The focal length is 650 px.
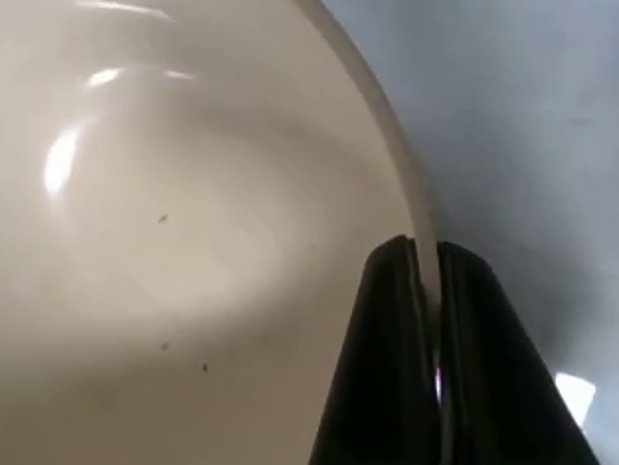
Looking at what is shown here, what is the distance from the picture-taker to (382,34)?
62.6 centimetres

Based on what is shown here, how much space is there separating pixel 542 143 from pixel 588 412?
287mm

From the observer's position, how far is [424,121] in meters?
0.63

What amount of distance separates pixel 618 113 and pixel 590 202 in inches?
3.39

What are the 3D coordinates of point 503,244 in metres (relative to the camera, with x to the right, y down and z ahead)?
(0.194, 0.012, 0.637)

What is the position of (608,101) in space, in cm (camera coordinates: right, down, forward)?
(27.8, -12.2, 59.1)

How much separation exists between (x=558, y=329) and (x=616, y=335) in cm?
5.8

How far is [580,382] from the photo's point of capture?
645 mm

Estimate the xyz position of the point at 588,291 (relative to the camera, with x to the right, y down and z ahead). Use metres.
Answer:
(0.280, 0.059, 0.626)

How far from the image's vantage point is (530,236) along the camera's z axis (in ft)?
2.06

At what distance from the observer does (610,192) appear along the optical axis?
0.60m

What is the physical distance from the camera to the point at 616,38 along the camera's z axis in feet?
1.91

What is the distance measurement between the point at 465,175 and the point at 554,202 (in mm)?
91

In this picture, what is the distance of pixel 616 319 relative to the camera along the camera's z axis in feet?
2.05

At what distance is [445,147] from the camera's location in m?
0.63

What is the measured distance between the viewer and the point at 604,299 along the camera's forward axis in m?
0.62

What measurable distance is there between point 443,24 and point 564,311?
304mm
